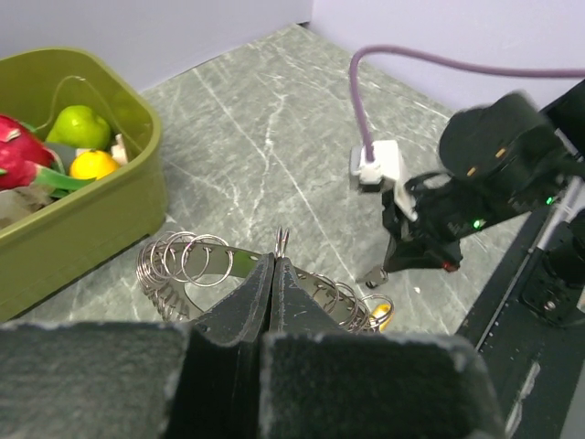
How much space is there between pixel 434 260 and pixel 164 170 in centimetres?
44.9

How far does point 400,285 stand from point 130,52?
622 millimetres

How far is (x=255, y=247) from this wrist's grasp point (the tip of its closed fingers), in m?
0.39

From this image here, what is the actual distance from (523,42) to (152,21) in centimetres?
68.7

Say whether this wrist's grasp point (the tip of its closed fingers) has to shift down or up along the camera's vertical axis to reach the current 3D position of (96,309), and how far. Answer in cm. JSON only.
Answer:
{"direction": "down", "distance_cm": 9.6}

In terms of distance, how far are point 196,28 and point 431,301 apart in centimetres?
67.6

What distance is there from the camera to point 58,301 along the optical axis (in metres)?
0.46

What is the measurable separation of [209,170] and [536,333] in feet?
1.81

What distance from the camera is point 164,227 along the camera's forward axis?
0.54m

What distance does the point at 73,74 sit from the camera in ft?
1.69

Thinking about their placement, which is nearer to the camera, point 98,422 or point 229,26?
point 98,422

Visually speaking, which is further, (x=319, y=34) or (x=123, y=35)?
(x=319, y=34)

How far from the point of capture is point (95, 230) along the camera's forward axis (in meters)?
0.42

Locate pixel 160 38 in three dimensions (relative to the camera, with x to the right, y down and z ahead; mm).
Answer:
(-250, -349, 678)

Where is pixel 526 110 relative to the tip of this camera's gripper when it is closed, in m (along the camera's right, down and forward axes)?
(0.166, -0.094, 0.092)

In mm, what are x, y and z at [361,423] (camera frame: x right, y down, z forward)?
(6, 16, 29)

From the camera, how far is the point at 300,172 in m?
0.63

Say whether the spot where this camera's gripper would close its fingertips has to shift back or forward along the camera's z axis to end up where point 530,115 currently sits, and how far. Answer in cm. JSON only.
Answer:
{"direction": "forward", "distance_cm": 8.9}

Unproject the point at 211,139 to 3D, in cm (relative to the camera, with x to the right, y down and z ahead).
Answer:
(-14.6, -15.1, 65.5)

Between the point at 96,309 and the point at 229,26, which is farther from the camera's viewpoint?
the point at 229,26

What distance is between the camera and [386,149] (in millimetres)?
327

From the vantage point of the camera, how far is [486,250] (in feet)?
1.88

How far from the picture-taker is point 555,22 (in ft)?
2.01

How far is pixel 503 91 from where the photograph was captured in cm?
72.8

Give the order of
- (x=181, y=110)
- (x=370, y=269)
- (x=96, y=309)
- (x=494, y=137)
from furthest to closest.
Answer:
(x=181, y=110) → (x=370, y=269) → (x=96, y=309) → (x=494, y=137)

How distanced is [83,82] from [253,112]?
29.6cm

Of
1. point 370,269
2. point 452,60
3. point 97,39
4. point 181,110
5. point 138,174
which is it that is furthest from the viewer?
point 452,60
